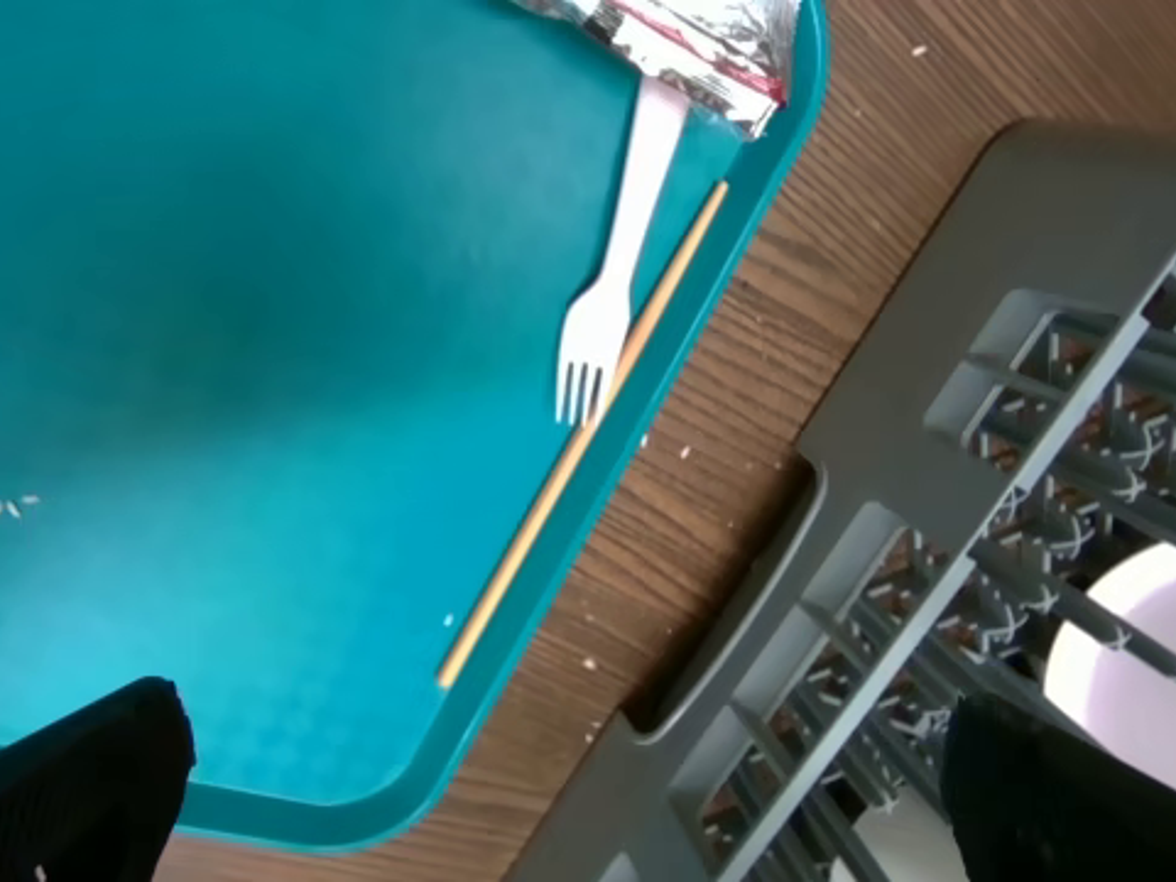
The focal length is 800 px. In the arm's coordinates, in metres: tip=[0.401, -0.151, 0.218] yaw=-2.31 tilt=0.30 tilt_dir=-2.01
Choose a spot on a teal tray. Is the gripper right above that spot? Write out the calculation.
Teal tray: at (192, 231)
Going straight down, the gripper lands at: (397, 323)
Offset right in the image ≈ -0.066 m
Offset up in the image ≈ 0.035 m
Image right, in the arm's axes = (cos(yaw), sin(yaw)) = (cos(-2.31), sin(-2.31)) = (-0.674, -0.739)
Image up, in the arm's axes = (-sin(yaw), cos(yaw)) = (0.739, -0.674)
Move = offset right * image right + offset up * image up = -0.066 * (-0.674, -0.739) + 0.035 * (0.739, -0.674) = (0.070, 0.025) m
New position = tip + move = (0.401, -0.151) + (0.070, 0.025) = (0.471, -0.126) m
Length of the move = sqrt(0.070^2 + 0.025^2) = 0.074 m
Lined up (within 0.02 m)? 0.074 >= 0.02, so no
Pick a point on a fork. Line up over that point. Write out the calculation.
Fork: at (596, 329)
Going straight down, the gripper lands at: (397, 323)
Offset right in the image ≈ 0.073 m
Offset up in the image ≈ -0.003 m
Image right, in the arm's axes = (cos(yaw), sin(yaw)) = (cos(-2.31), sin(-2.31)) = (-0.674, -0.739)
Image up, in the arm's axes = (-sin(yaw), cos(yaw)) = (0.739, -0.674)
Move = offset right * image right + offset up * image up = 0.073 * (-0.674, -0.739) + (-0.003) * (0.739, -0.674) = (-0.051, -0.052) m
New position = tip + move = (0.401, -0.151) + (-0.051, -0.052) = (0.350, -0.203) m
Length of the move = sqrt((-0.051)^2 + (-0.052)^2) = 0.073 m
Lined up already (within 0.02 m)? 0.073 >= 0.02, so no
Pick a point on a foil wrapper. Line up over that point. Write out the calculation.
Foil wrapper: at (709, 45)
Going straight down, the gripper lands at: (397, 323)
Offset right in the image ≈ 0.098 m
Offset up in the image ≈ 0.093 m
Image right, in the arm's axes = (cos(yaw), sin(yaw)) = (cos(-2.31), sin(-2.31)) = (-0.674, -0.739)
Image up, in the arm's axes = (-sin(yaw), cos(yaw)) = (0.739, -0.674)
Move = offset right * image right + offset up * image up = 0.098 * (-0.674, -0.739) + 0.093 * (0.739, -0.674) = (0.003, -0.135) m
New position = tip + move = (0.401, -0.151) + (0.003, -0.135) = (0.404, -0.286) m
Length of the move = sqrt(0.003^2 + (-0.135)^2) = 0.135 m
Lined up already (within 0.02 m)? 0.135 >= 0.02, so no
